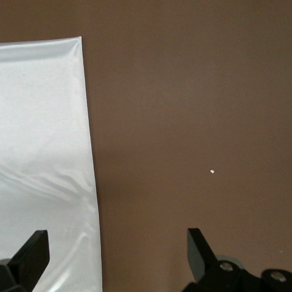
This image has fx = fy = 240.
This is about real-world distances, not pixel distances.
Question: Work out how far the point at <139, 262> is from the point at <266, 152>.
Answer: 43.9 cm.

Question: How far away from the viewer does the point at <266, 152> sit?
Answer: 61.3 cm.

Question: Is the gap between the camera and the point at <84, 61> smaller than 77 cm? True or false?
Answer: True.

